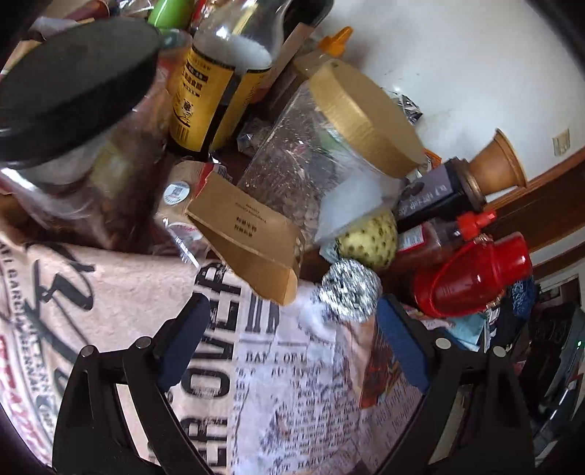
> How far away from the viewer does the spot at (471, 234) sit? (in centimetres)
It's roughly 19.7 centimetres from the lens.
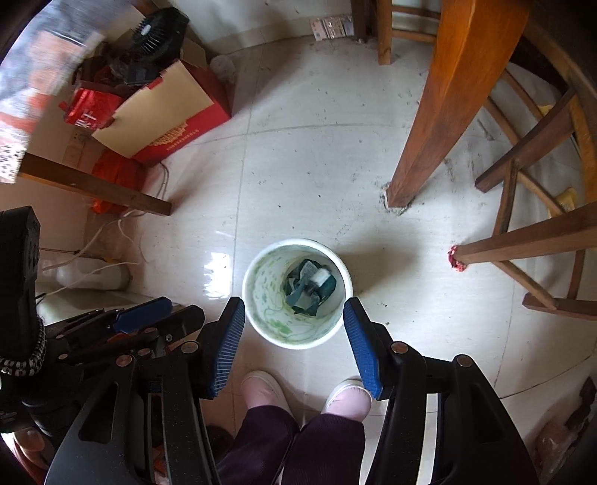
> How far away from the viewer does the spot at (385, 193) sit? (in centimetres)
It's roughly 51.0 centimetres from the lens.
